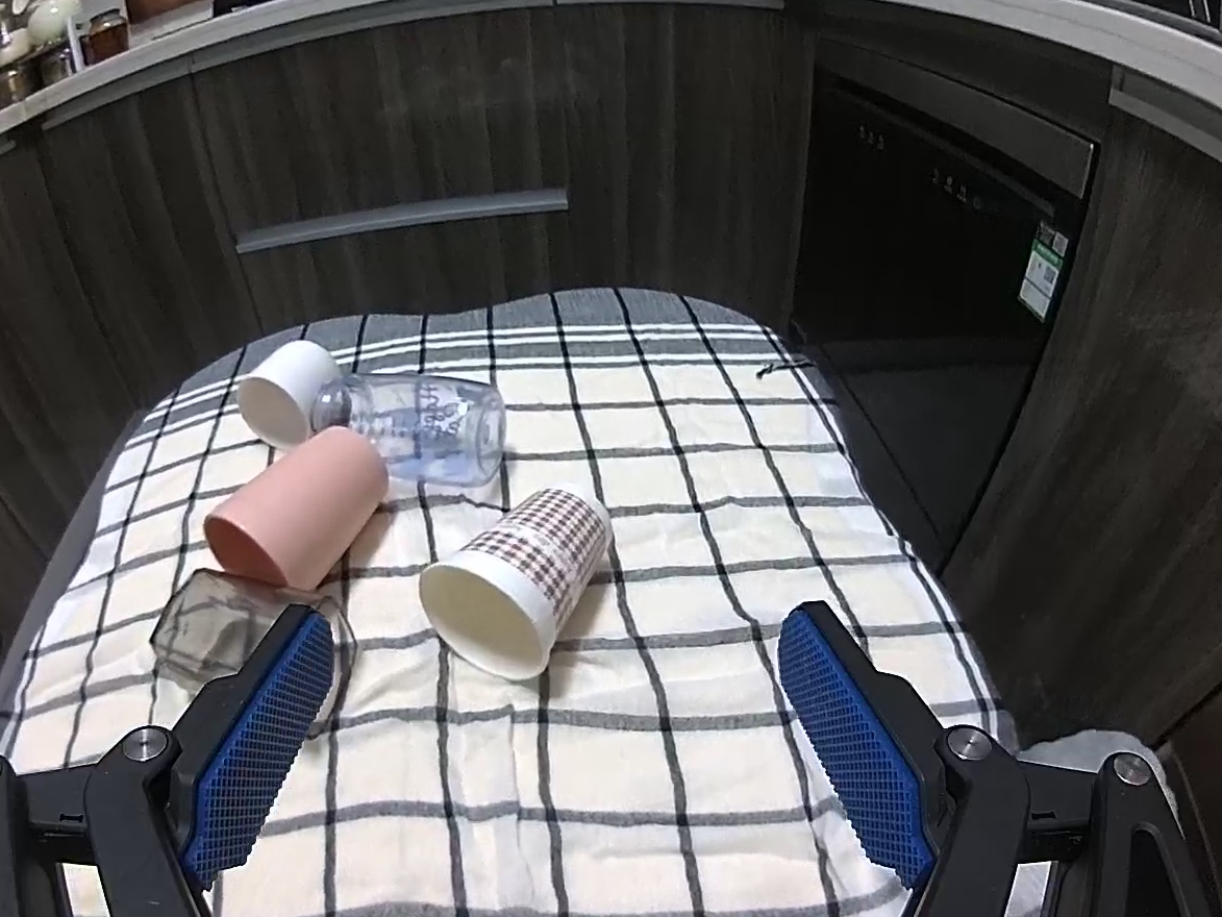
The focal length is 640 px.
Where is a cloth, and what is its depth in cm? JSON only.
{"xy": [651, 817], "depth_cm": 25.0}
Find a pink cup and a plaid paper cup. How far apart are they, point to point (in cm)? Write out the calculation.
Pink cup: pixel (297, 506), depth ≈ 33.5 cm
Plaid paper cup: pixel (521, 583), depth ≈ 28.2 cm
Gap in the image plane ≈ 13.1 cm
Depth gap = 33.5 − 28.2 = 5.3 cm
Total distance = √(gap in the image plane² + depth gap²) = √(13.1² + 5.3²) = 14.1 cm
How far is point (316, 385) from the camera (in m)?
0.450
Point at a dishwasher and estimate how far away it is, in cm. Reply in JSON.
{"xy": [931, 265], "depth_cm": 64.5}
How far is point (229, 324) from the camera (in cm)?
111.3
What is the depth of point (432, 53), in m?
0.841
